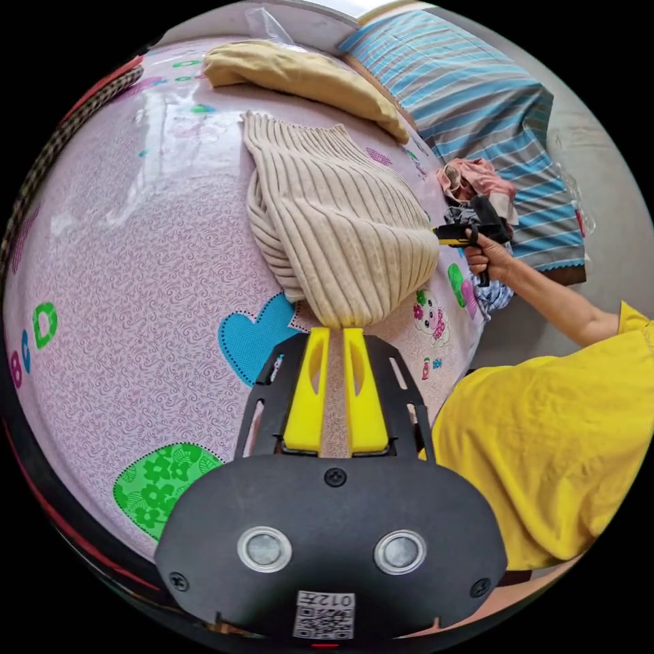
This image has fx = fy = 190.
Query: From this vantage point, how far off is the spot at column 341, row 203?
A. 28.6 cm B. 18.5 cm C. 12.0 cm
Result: B. 18.5 cm
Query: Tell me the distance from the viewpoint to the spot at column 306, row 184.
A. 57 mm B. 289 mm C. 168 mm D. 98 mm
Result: C. 168 mm
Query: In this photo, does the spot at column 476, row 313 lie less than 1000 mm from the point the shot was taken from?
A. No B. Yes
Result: B. Yes
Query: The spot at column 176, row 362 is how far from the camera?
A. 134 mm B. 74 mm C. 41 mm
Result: A. 134 mm
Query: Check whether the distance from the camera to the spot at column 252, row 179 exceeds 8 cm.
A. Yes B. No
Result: A. Yes
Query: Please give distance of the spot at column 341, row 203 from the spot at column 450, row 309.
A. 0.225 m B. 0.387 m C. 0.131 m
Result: B. 0.387 m
